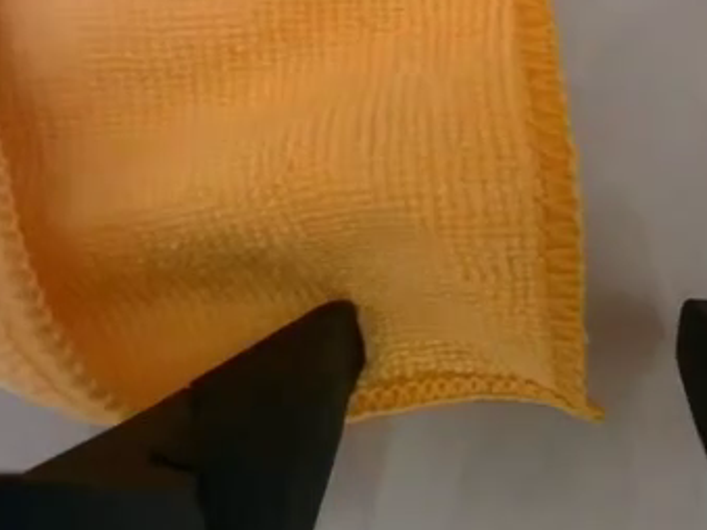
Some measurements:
[INFO] claw alignment to the orange towel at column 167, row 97: 6 centimeters left, then 4 centimeters up
